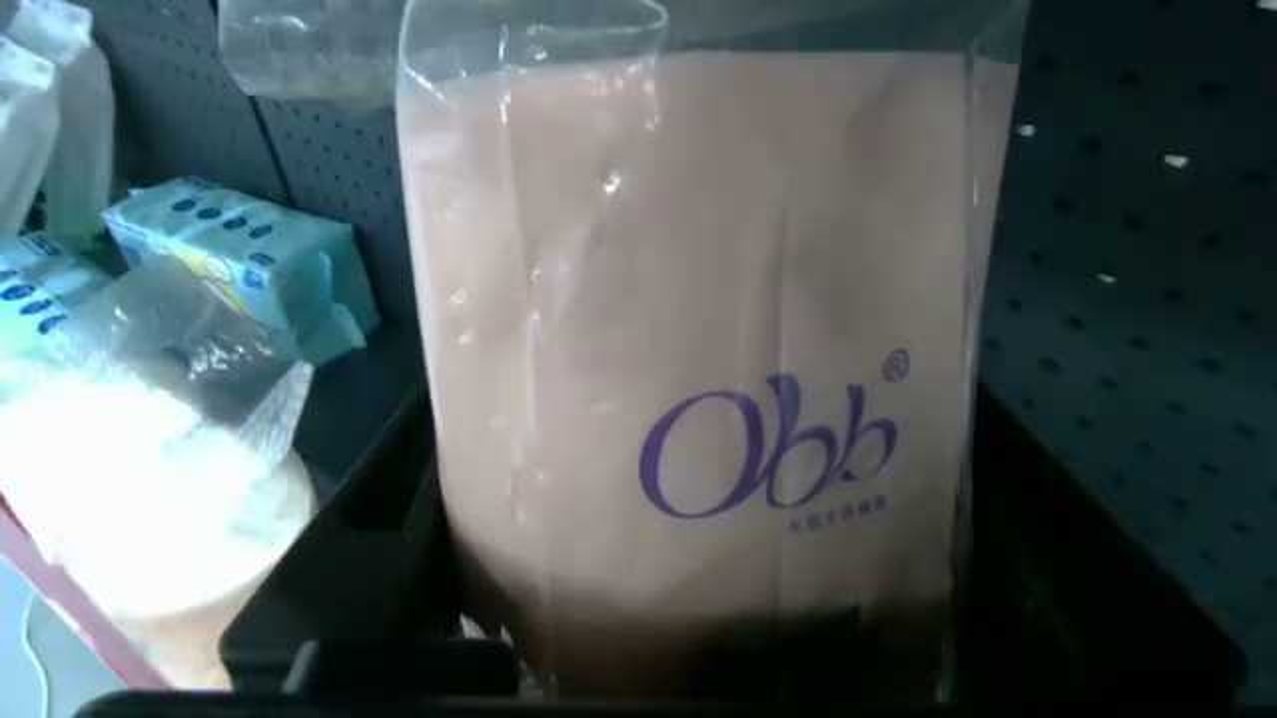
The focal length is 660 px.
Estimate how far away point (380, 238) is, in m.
0.561
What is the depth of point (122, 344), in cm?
27.4
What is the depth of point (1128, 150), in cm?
25.0
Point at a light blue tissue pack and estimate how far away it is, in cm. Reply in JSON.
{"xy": [272, 256], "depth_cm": 52.1}
